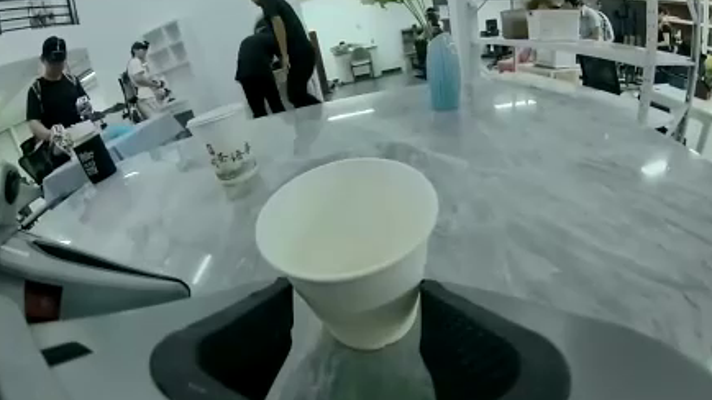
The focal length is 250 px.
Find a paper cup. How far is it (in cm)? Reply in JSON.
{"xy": [223, 128], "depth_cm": 26.7}
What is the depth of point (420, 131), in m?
0.336
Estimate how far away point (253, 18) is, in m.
3.074
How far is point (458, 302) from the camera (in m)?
0.071
